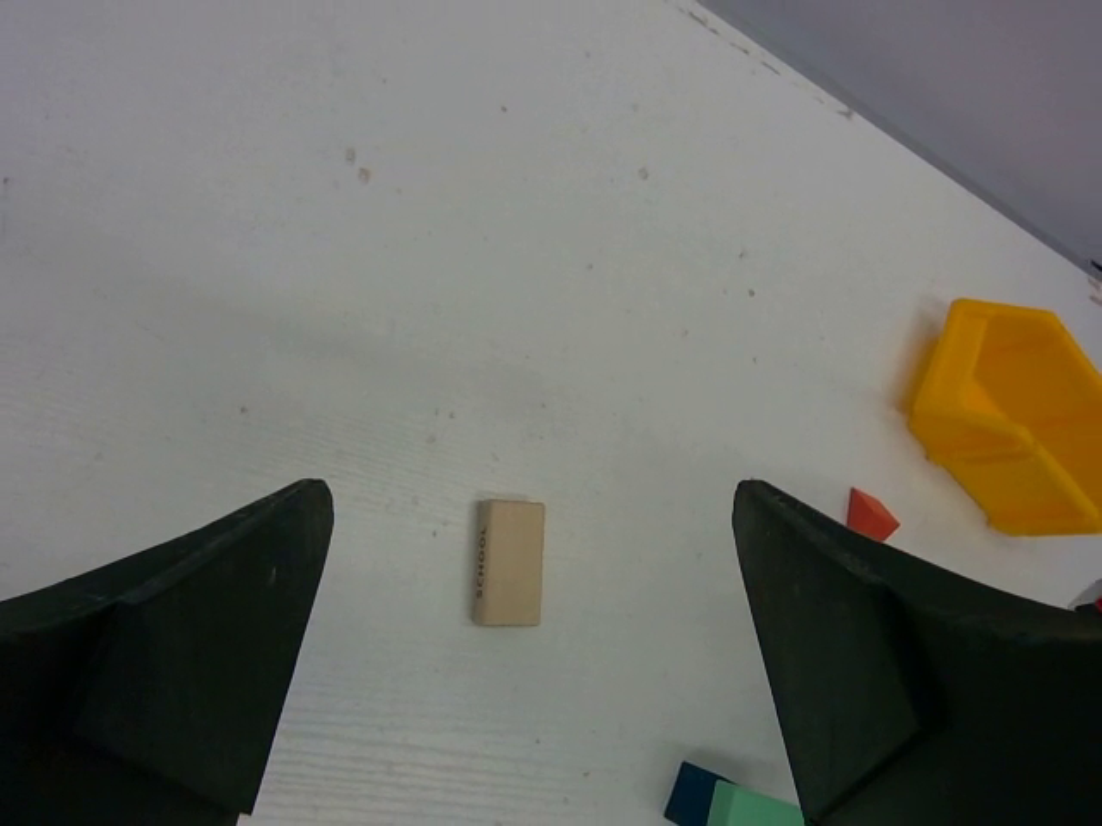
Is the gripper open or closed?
The gripper is open, with a wide gap between its fingers.
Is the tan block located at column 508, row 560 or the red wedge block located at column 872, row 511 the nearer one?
The tan block
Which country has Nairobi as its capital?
Nairobi is the capital of Kenya.
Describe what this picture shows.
A dark gripper is over a scuffed white surface with a tan block between its fingers, and a yellow container and a few colored blocks are off to the right.
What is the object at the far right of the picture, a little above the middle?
It is a yellow, open container that looks like plastic.
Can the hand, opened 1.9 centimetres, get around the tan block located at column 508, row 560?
No
